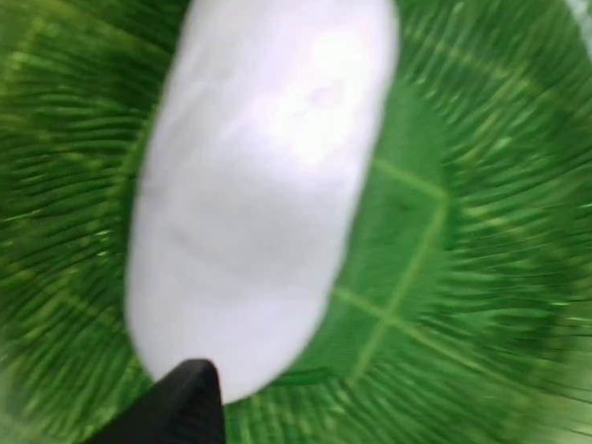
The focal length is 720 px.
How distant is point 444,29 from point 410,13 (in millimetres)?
11

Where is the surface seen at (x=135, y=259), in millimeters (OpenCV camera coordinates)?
(-39, 9, 184)

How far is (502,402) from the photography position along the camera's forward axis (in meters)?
0.20

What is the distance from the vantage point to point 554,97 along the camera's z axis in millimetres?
202

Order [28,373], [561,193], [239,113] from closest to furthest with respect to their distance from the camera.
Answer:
[239,113], [561,193], [28,373]

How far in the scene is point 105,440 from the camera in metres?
0.09

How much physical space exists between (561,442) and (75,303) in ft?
0.48

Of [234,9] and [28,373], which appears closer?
[234,9]

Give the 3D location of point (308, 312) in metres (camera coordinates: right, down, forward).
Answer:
(0.004, 0.025, 0.199)

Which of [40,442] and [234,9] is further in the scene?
[40,442]

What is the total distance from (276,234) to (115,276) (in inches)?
2.87

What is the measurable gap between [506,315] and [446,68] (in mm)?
75

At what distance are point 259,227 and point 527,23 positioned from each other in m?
0.10

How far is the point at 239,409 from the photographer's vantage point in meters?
0.22

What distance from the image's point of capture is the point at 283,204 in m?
0.17

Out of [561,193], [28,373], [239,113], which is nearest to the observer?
[239,113]

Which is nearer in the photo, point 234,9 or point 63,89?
point 234,9

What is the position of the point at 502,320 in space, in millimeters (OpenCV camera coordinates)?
(60, 29, 205)

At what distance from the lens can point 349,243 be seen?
0.710 ft

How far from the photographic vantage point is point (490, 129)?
20.9cm

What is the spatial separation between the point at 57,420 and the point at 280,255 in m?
0.10

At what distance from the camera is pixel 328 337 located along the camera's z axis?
217mm

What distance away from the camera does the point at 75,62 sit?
0.23 m
